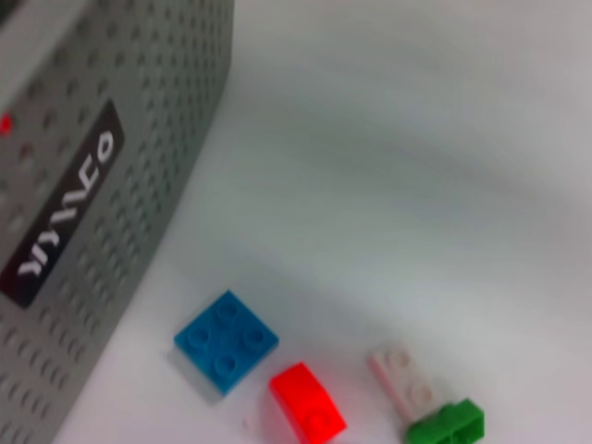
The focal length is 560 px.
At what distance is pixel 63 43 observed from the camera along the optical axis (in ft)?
0.389

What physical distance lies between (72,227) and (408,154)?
186mm

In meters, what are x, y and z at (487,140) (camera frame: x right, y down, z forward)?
(0.104, -0.045, 0.300)

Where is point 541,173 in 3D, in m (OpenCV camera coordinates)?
(0.130, -0.027, 0.293)

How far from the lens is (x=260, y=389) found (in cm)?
23.1

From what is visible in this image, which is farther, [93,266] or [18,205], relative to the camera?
[93,266]

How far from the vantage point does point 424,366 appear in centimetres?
24.2

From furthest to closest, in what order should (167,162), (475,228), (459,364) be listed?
(475,228) > (459,364) > (167,162)

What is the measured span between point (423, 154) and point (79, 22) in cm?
20.5

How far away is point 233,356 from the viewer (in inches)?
8.84

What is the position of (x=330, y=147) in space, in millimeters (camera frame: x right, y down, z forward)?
(21, -40, 288)

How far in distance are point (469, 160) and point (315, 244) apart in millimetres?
96

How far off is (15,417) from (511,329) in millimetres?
199

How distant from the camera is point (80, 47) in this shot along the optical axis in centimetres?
12.6

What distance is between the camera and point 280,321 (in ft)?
0.802

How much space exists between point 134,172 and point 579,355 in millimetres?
204

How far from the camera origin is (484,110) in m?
0.310

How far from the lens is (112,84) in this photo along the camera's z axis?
149 millimetres

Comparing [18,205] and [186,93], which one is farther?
[186,93]

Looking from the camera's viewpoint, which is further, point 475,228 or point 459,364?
point 475,228

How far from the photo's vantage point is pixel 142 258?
0.737 feet

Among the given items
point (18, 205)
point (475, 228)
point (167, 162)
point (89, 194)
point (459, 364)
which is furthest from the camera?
point (475, 228)
